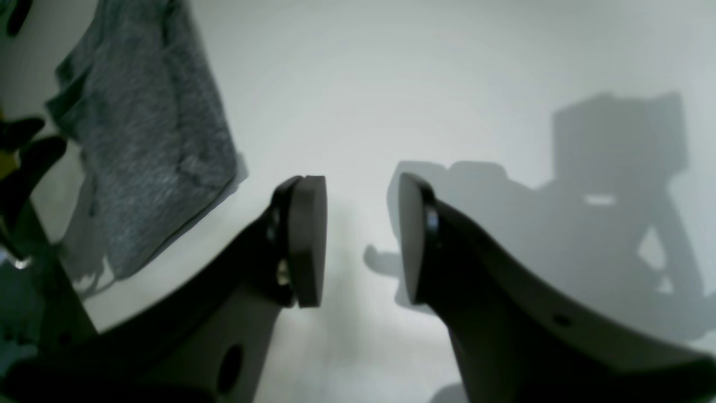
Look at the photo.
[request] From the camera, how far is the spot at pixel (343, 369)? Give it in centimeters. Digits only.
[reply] 17.1
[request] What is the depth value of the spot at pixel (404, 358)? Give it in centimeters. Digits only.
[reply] 15.7
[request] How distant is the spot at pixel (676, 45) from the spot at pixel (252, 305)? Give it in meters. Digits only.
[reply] 0.187
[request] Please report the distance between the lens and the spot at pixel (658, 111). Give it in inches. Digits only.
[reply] 4.9
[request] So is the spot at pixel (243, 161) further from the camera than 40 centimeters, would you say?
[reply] Nope.
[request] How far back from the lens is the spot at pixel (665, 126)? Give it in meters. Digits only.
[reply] 0.123
